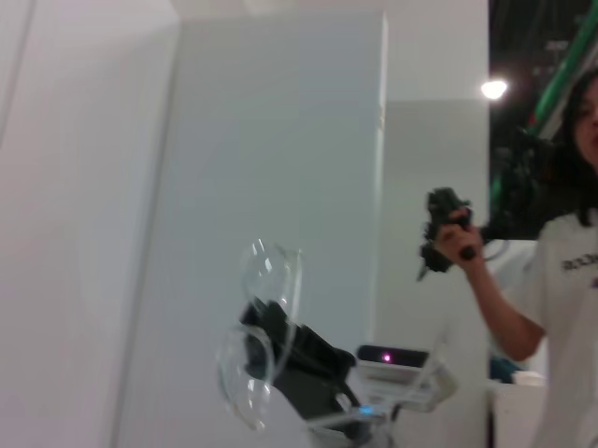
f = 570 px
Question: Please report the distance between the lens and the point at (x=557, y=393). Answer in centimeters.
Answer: Around 105.6 cm.

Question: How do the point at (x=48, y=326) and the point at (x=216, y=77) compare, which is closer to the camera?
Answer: The point at (x=48, y=326).

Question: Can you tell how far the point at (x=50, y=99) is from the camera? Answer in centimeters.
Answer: Around 72.1 cm.

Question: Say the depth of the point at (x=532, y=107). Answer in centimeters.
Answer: Around 536.3 cm.

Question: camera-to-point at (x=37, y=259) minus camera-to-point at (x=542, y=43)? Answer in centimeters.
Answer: Around -391.4 cm.

